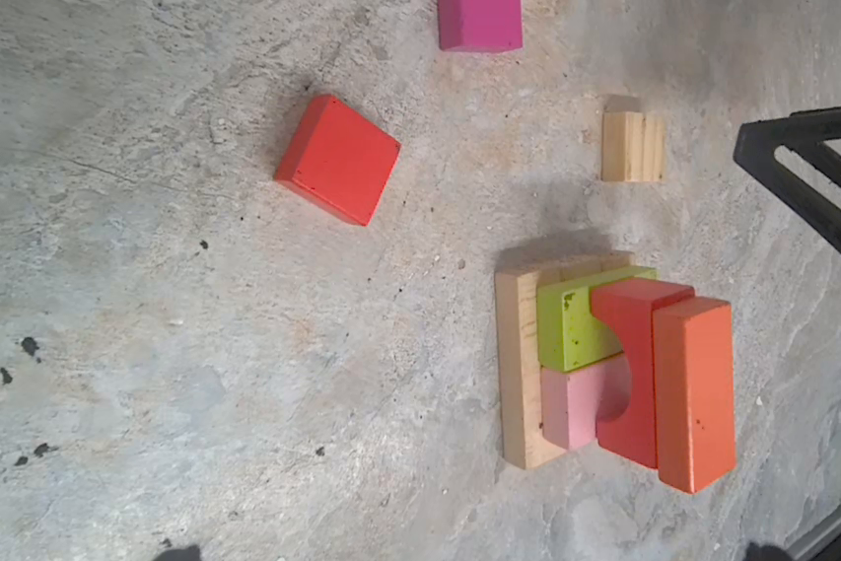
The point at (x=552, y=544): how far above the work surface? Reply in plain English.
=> The point at (x=552, y=544) is 0 millimeters above the work surface.
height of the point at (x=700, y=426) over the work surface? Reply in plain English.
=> Measured up from the work surface, the point at (x=700, y=426) is at 75 millimeters.
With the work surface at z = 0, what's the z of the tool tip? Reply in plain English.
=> The tool tip's height over the work surface is 135 millimeters.
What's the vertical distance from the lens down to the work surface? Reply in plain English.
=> The camera is 208 millimeters above the work surface.
